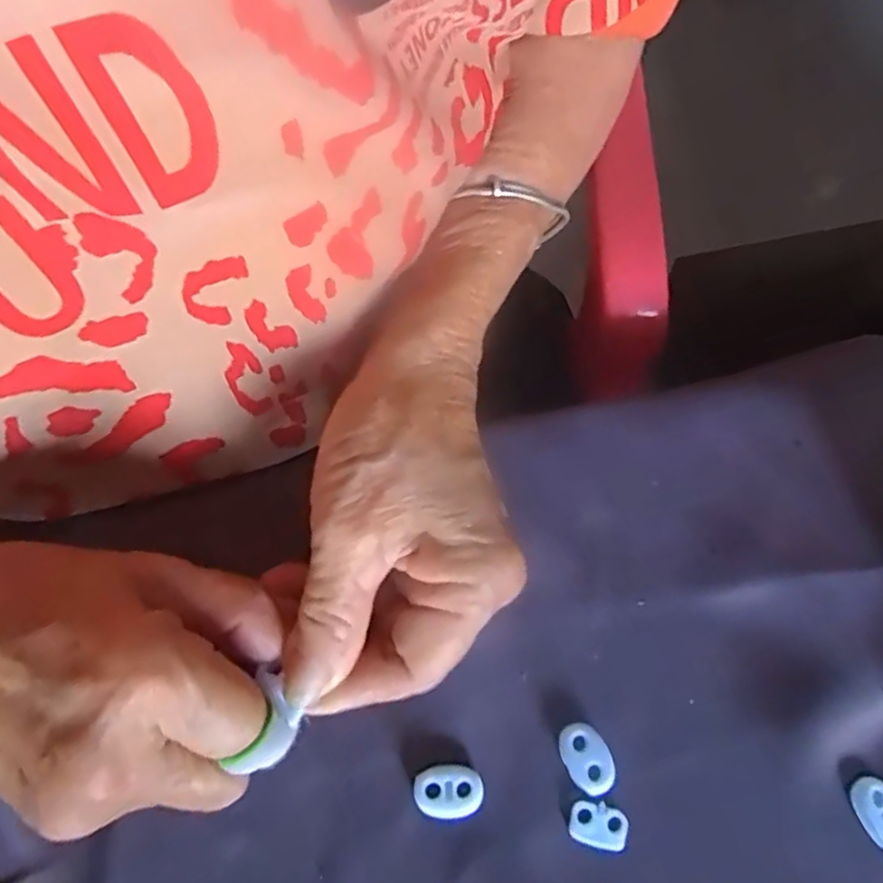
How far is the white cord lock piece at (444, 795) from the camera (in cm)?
23.4
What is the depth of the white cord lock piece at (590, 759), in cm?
23.9
